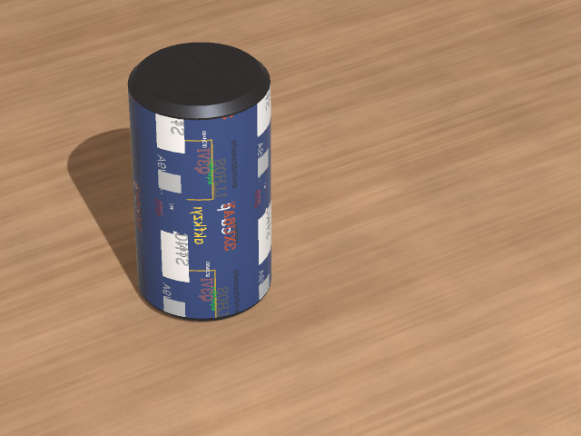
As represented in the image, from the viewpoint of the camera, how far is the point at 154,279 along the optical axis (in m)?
0.973

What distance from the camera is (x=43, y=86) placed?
1163mm

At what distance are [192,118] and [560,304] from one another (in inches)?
8.39

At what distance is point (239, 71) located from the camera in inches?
36.90

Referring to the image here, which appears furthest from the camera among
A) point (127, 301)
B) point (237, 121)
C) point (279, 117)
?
point (279, 117)

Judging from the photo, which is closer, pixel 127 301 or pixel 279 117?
pixel 127 301

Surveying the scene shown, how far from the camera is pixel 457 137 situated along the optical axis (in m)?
1.118

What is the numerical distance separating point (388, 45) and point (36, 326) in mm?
327

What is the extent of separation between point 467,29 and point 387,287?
0.875 feet

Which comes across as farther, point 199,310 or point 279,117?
point 279,117

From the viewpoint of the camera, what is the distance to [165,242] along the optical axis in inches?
37.59

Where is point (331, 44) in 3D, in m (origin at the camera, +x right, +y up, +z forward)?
(0.025, 0.103, 1.204)

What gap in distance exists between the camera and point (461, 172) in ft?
3.576

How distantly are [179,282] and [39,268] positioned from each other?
9.0cm

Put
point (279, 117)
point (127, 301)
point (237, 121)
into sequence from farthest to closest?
1. point (279, 117)
2. point (127, 301)
3. point (237, 121)

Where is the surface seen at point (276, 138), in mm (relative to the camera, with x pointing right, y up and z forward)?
(-8, 44, 1117)

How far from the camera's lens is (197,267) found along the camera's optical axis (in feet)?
3.142

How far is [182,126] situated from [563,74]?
33.5 cm

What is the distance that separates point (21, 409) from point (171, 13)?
377 mm

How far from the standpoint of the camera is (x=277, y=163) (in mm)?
1097

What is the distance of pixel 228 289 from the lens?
96.8cm

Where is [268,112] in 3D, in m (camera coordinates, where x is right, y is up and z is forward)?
(-0.010, 0.049, 0.938)

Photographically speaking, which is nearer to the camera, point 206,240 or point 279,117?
point 206,240
